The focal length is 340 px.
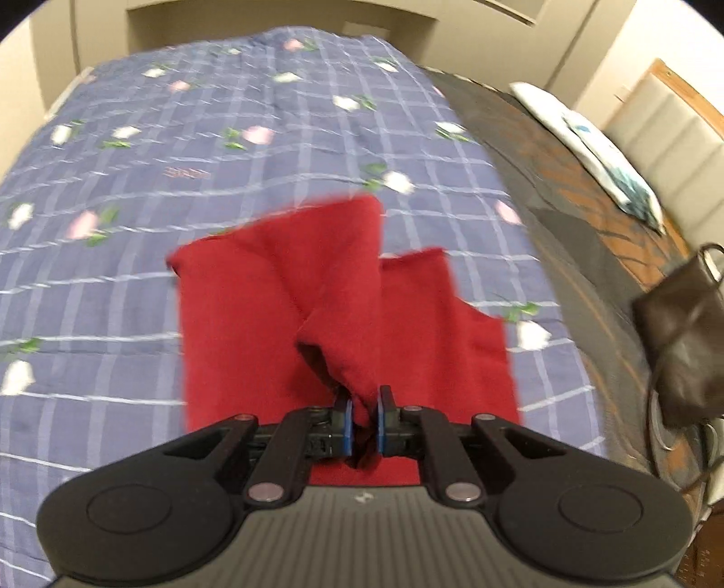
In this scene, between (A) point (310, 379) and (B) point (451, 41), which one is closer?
(A) point (310, 379)

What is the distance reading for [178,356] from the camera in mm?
281

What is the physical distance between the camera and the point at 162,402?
255 millimetres

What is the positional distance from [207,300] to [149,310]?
7.5 centimetres

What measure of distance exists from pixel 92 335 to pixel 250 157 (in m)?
0.32

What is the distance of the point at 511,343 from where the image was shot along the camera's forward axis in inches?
14.17

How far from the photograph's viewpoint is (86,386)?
0.773ft

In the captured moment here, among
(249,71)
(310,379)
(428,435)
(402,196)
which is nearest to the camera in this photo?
(428,435)

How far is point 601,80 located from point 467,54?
862 millimetres

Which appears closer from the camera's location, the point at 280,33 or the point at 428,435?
the point at 428,435

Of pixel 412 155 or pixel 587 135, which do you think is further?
pixel 587 135

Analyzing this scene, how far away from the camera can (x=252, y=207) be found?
38.6 centimetres

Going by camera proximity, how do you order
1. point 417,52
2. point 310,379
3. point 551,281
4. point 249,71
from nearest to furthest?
1. point 310,379
2. point 551,281
3. point 249,71
4. point 417,52

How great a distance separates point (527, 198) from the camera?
0.60 meters

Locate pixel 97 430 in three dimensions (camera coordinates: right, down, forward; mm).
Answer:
(-245, 106, 220)

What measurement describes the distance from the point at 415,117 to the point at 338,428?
630mm

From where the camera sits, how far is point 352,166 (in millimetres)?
449

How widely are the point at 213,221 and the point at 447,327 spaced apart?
294 millimetres

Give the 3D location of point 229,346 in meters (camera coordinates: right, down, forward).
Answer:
(-0.116, 0.027, 0.270)

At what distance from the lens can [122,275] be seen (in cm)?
30.0

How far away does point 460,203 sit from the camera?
1.509ft

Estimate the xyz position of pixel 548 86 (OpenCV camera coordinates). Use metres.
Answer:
(1.016, -1.266, 1.333)

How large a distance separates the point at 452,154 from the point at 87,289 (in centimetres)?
57.7
